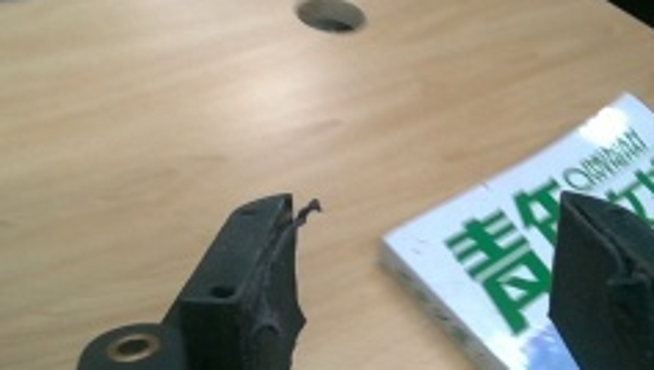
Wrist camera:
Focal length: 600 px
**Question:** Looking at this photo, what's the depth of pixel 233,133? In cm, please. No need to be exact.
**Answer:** 32 cm.

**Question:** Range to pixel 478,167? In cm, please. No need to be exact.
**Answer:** 33 cm.

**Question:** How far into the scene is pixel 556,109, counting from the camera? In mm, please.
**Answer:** 378 mm.

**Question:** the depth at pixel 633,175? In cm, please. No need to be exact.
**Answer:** 31 cm.

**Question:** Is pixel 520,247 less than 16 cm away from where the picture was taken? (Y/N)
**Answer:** N.

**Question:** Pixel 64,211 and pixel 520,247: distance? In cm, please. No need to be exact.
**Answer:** 20 cm.

